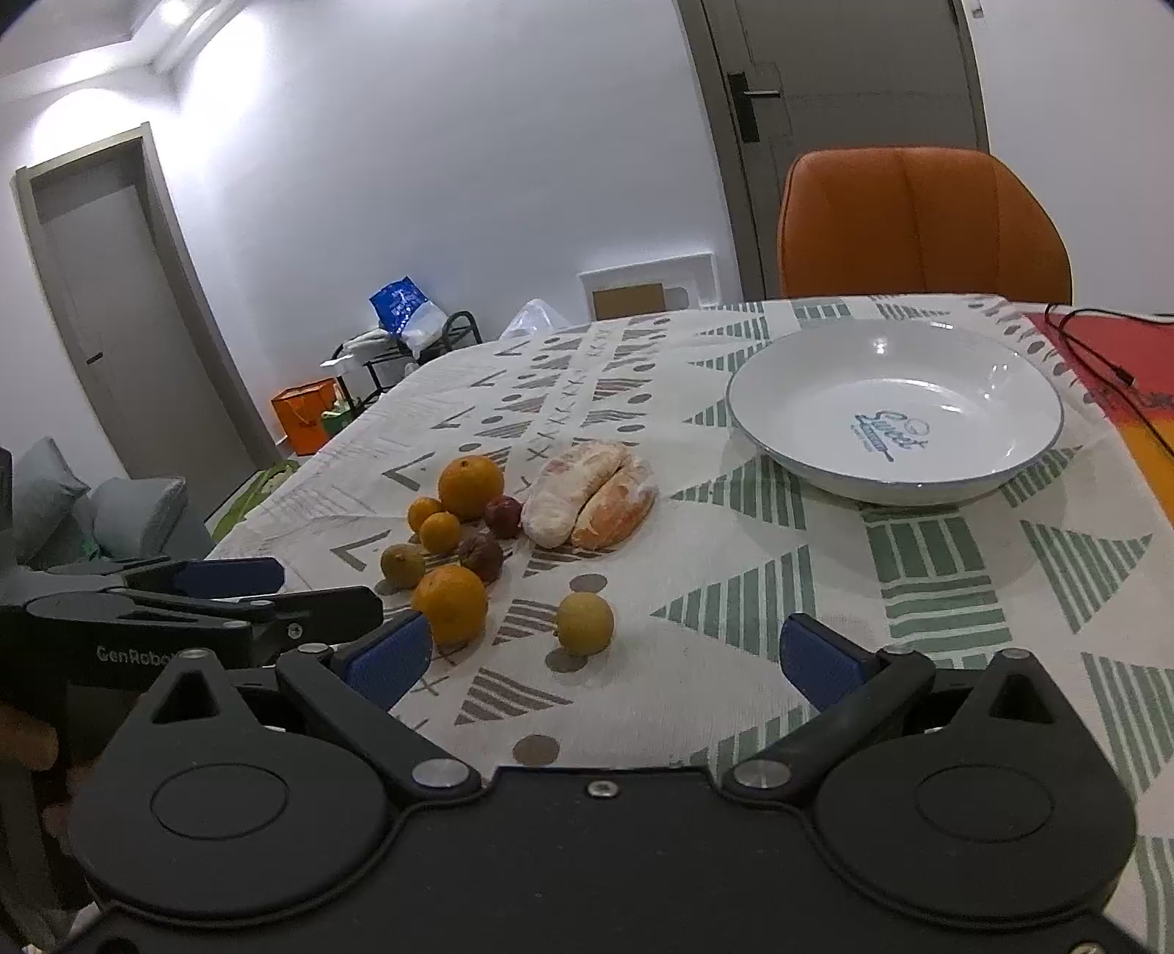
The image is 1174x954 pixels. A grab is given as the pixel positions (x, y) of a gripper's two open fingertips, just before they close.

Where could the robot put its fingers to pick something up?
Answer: [[537, 653], [638, 613]]

